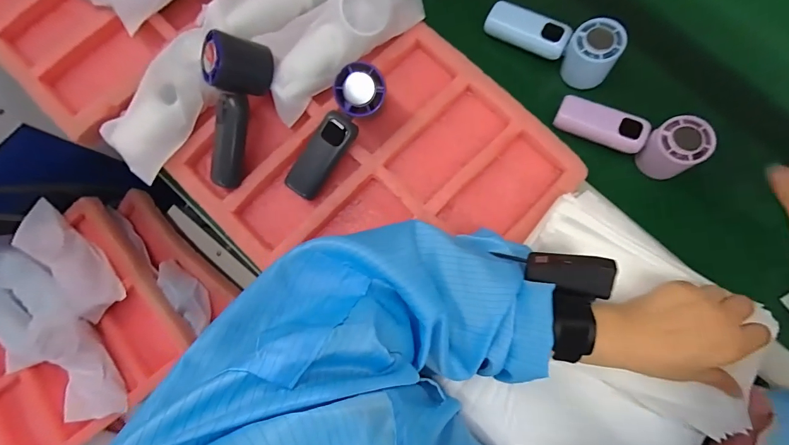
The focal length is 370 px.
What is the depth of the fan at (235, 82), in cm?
38.8
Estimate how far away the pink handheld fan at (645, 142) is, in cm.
41.0
